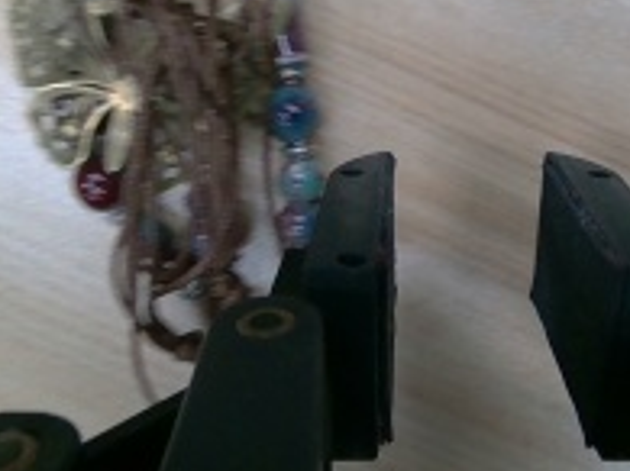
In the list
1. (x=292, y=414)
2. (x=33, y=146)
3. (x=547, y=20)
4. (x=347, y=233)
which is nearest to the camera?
(x=292, y=414)

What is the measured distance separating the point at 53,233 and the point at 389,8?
0.08 m

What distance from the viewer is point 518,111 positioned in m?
0.12

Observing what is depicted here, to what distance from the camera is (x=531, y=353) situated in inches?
4.93

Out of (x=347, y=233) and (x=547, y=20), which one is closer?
(x=347, y=233)

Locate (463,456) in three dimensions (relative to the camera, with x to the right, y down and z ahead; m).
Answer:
(0.028, 0.041, 0.131)

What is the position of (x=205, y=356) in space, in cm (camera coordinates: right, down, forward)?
(-1.0, 1.1, 6.9)

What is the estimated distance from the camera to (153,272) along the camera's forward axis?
0.13 meters

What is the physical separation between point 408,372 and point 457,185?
3.6 cm

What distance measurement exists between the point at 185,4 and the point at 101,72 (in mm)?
19

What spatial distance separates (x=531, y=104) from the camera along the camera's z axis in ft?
0.39

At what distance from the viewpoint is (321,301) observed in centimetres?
7.6

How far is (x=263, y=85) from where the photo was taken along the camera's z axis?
0.12 metres

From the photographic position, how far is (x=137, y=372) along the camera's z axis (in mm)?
141

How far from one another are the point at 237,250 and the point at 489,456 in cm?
6.0

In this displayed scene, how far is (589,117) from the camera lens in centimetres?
11.6

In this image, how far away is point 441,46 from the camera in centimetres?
11.9

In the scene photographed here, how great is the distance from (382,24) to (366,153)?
23 mm

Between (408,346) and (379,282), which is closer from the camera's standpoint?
(379,282)

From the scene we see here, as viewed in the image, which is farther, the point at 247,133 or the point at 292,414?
the point at 247,133

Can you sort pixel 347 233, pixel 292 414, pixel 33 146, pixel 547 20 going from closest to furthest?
pixel 292 414 → pixel 347 233 → pixel 547 20 → pixel 33 146

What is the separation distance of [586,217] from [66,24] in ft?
0.30

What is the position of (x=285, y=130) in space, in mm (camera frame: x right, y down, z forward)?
(-5, -19, 124)
